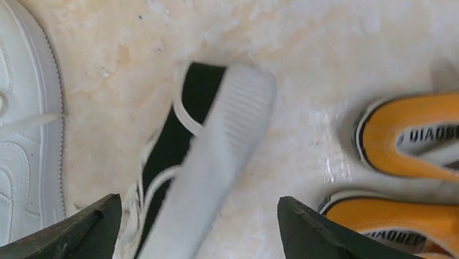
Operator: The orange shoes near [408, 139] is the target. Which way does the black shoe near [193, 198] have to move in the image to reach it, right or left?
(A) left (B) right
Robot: B
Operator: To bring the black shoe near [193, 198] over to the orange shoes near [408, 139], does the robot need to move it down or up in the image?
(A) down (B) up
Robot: B
